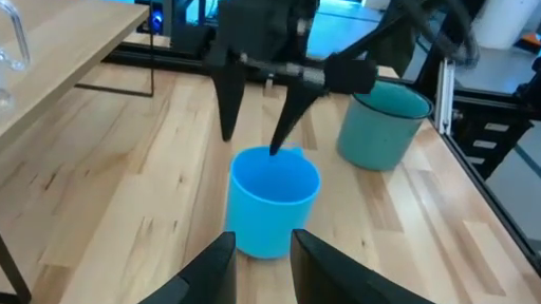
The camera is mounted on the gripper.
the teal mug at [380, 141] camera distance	18in
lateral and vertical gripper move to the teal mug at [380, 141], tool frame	right 8in, down 2in
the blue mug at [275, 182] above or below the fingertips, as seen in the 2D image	above
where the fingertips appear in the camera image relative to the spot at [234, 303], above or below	above
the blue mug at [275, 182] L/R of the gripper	right
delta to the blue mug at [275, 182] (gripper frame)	right 1in, down 3in, forward 10in
